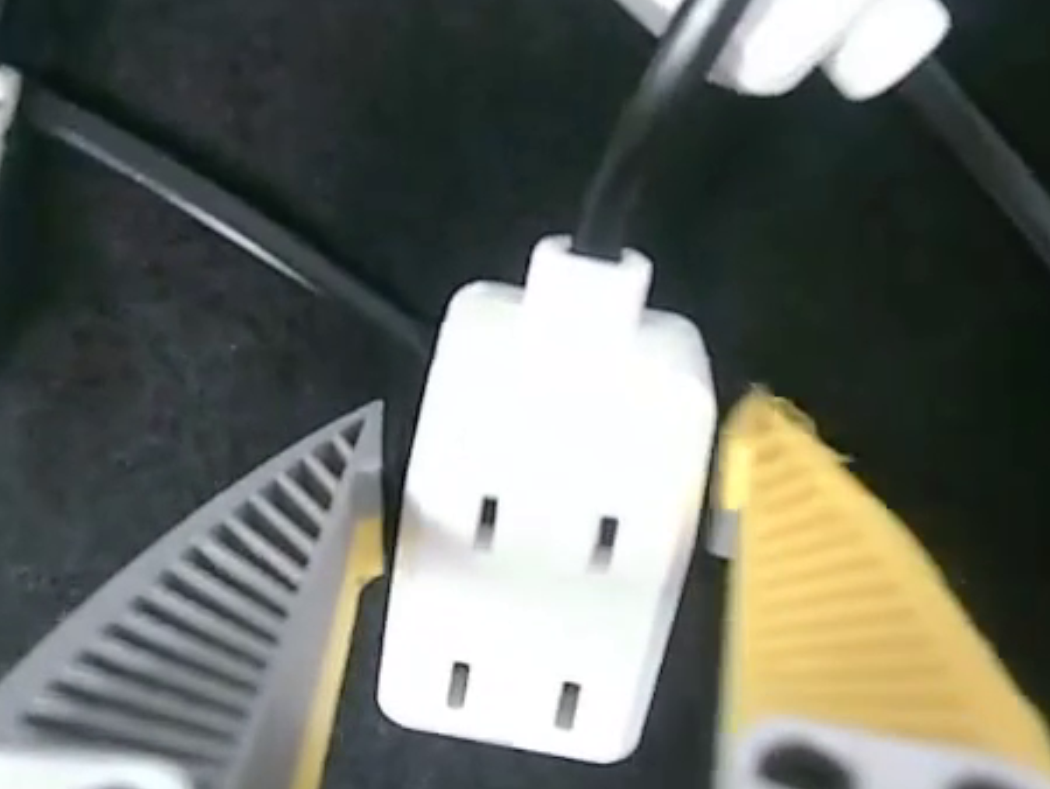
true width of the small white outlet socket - 2.9 cm.
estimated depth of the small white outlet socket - 10.5 cm.
